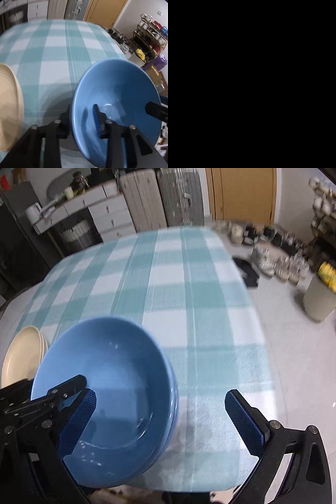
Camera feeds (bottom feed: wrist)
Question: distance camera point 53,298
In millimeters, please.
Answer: It's roughly 390 mm from the lens.

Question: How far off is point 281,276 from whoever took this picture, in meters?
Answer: Estimated at 0.860 m.

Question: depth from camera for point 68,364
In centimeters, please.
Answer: Its depth is about 17.2 cm.

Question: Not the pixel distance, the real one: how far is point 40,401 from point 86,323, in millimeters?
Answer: Somewhere around 99 mm.

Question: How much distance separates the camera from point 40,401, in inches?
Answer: Somewhere near 4.1 in.

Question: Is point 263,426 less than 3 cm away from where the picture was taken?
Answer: nope

